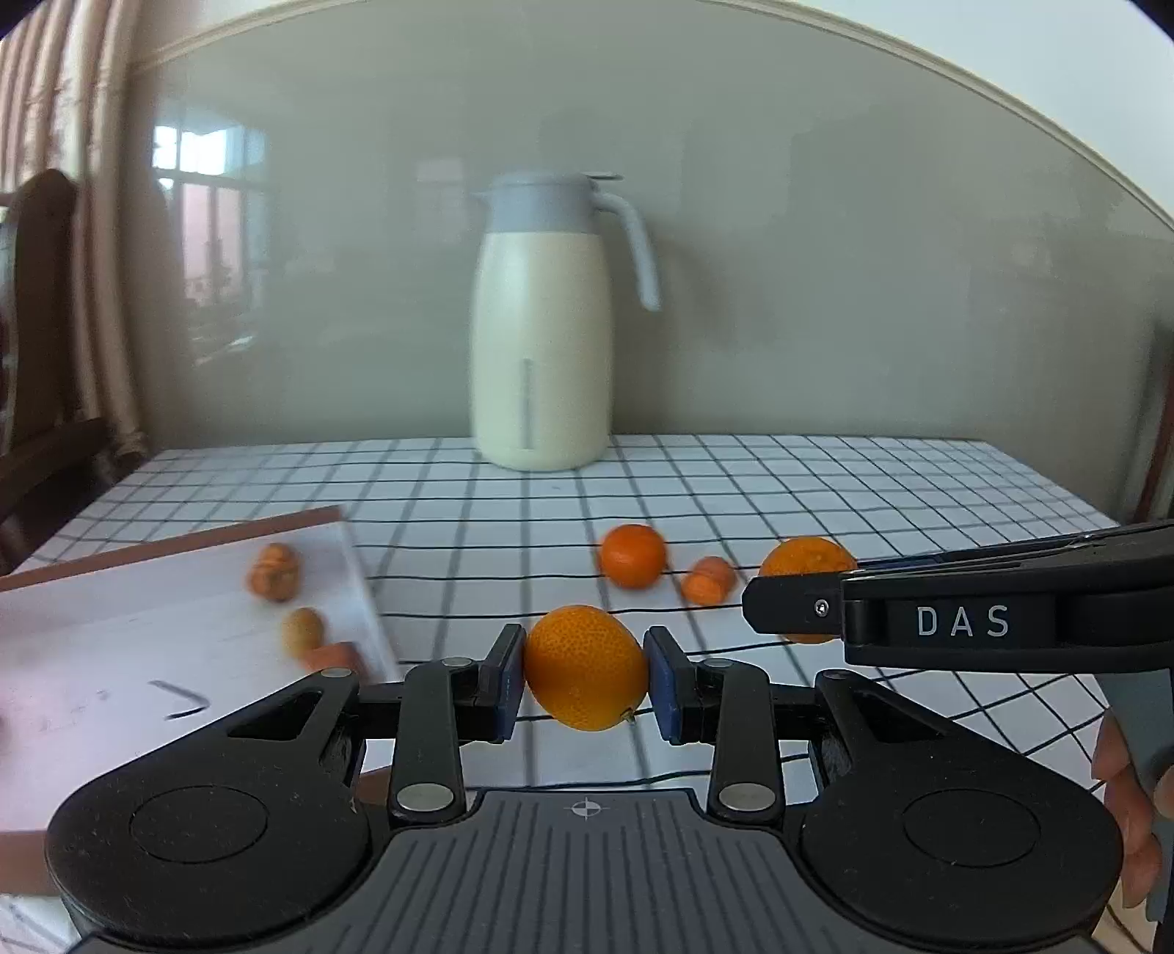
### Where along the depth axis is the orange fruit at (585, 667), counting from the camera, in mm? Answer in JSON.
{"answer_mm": 128}

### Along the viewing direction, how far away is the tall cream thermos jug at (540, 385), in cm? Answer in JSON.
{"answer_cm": 45.8}

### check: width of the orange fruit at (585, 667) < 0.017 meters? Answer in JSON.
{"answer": false}

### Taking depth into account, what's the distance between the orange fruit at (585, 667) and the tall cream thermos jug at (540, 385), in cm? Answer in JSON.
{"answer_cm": 36.1}

